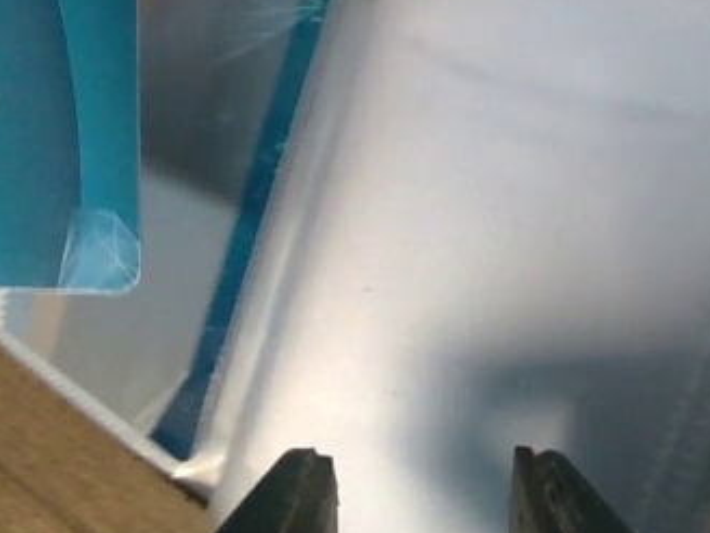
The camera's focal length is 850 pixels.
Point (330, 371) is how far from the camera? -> 11.8 cm
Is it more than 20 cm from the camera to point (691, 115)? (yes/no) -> No
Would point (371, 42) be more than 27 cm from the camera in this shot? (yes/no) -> No
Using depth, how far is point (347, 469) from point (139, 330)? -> 4.6 cm
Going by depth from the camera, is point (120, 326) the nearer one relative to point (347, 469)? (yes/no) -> No
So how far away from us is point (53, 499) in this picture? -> 17.5 cm
